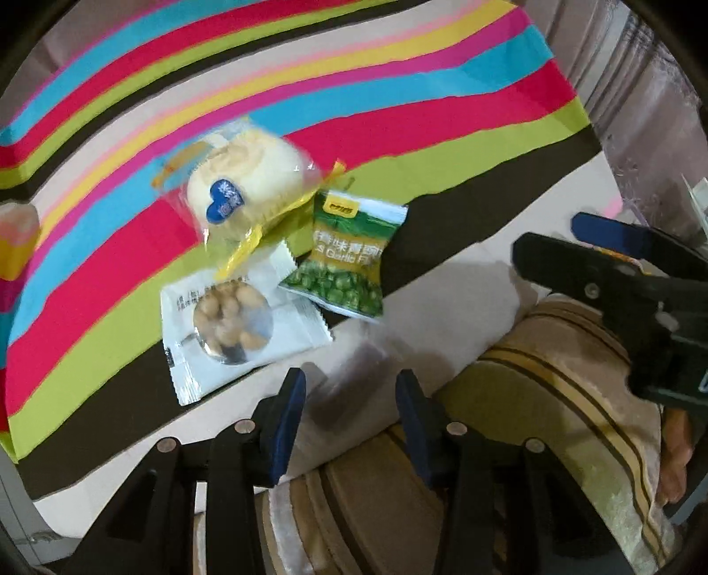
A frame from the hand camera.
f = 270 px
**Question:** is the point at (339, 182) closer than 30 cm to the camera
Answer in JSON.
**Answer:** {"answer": true}

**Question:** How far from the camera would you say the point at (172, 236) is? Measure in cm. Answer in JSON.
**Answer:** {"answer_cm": 14}

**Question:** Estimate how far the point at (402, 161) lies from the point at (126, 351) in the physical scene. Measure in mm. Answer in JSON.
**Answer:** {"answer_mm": 221}

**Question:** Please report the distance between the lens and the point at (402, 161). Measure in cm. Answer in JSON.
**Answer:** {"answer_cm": 17}

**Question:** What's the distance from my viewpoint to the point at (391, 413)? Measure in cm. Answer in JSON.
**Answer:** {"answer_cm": 12}

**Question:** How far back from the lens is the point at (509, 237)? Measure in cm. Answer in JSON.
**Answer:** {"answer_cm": 16}

